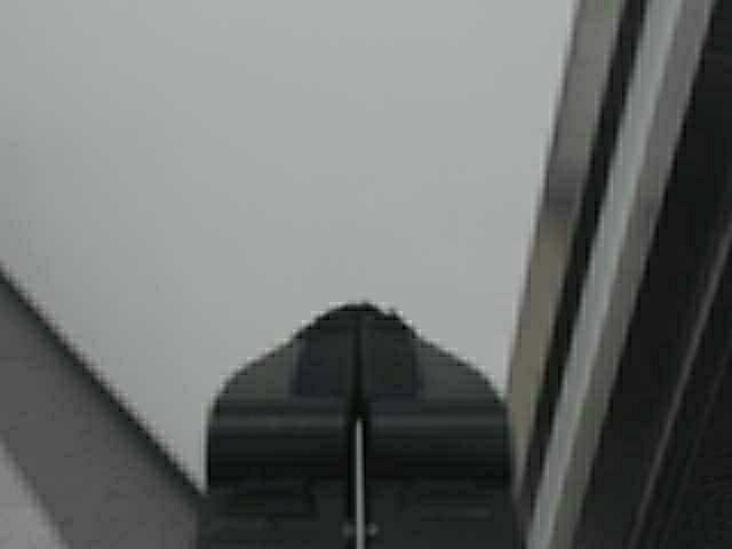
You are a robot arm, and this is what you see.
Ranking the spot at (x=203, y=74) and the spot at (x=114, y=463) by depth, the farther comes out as the spot at (x=114, y=463).
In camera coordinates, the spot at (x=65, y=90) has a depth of 1.38 m.
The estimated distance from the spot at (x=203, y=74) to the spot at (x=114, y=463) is 0.95 m.
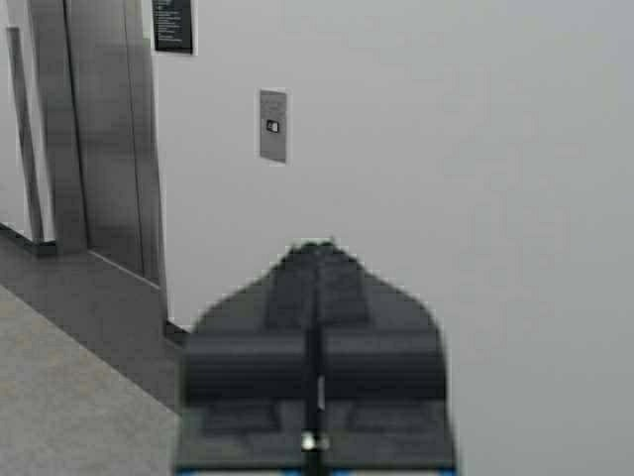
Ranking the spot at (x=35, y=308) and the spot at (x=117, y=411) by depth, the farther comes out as the spot at (x=35, y=308).
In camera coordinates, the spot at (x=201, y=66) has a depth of 1.93 m.
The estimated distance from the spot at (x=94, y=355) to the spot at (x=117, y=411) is 0.37 m.
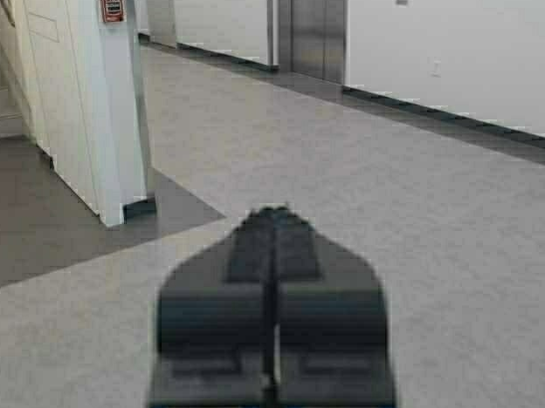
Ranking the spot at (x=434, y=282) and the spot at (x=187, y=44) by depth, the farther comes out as the spot at (x=187, y=44).
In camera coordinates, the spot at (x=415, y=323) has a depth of 1.88 m.
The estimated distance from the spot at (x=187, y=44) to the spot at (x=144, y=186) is 4.98 m.
